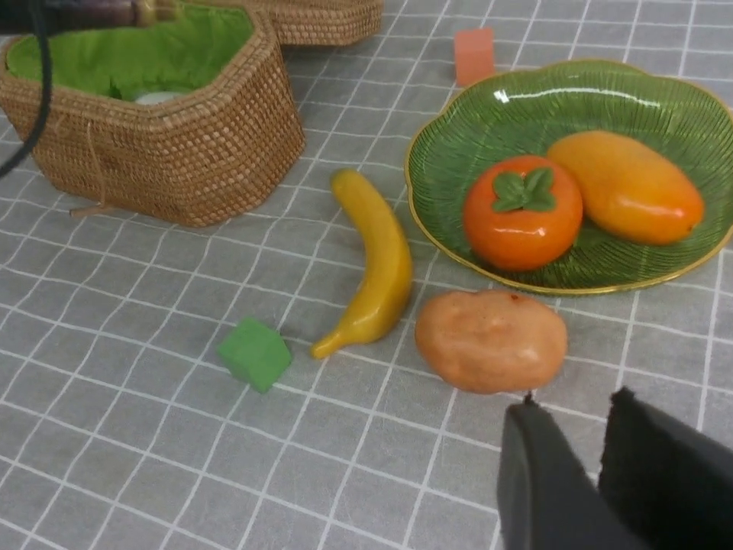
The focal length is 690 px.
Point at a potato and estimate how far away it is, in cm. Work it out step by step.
Pixel: (489, 340)
Endpoints: (415, 342), (567, 342)
Apparent size = 567 - 415 = 152 px
Actual size: about 9.3 cm
Depth = focal length * actual size / apparent size = 690 * 9.3 / 152 = 42.2 cm
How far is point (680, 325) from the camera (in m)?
0.47
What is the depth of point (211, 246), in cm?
61.4
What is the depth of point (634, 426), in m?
0.10
